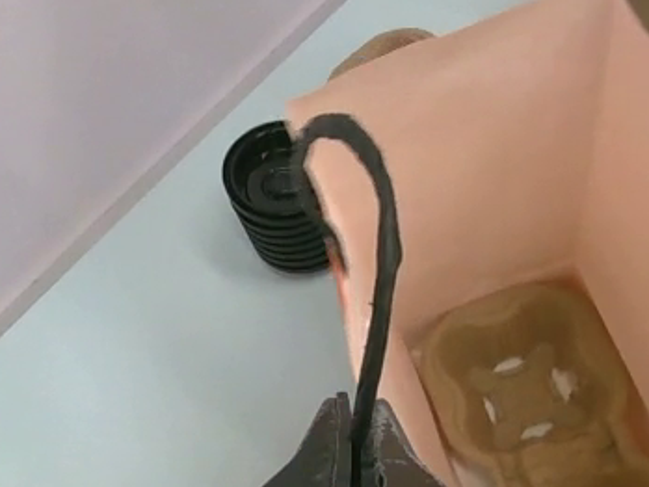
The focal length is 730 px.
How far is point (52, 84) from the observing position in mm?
599

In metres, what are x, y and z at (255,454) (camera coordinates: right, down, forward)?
(-0.051, 0.156, 0.526)

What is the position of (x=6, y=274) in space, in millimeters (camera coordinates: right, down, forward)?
(-280, 29, 656)

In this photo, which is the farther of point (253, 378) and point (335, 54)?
point (335, 54)

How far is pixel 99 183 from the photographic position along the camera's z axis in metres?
0.680

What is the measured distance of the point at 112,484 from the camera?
54.3 centimetres

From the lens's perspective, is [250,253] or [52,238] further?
[52,238]

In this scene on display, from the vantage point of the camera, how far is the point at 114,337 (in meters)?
0.611

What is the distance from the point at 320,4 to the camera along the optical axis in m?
0.762

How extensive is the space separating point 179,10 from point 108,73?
81mm

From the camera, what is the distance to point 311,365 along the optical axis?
0.551 metres

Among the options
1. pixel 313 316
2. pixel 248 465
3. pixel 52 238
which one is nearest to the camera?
pixel 248 465

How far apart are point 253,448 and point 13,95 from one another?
0.325m

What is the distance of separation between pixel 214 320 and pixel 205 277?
0.043 metres

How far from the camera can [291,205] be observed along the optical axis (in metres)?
0.544

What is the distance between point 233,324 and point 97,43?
24.9cm

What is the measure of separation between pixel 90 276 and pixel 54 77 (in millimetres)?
167

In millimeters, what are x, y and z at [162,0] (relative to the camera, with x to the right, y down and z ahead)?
(-132, -198, 633)

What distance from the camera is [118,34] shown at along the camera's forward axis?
620 millimetres

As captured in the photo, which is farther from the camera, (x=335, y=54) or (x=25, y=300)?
(x=335, y=54)

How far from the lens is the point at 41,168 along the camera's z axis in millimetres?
629

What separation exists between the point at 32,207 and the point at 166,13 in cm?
19.9

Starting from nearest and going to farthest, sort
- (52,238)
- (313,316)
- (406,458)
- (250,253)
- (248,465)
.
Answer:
(406,458) → (248,465) → (313,316) → (250,253) → (52,238)
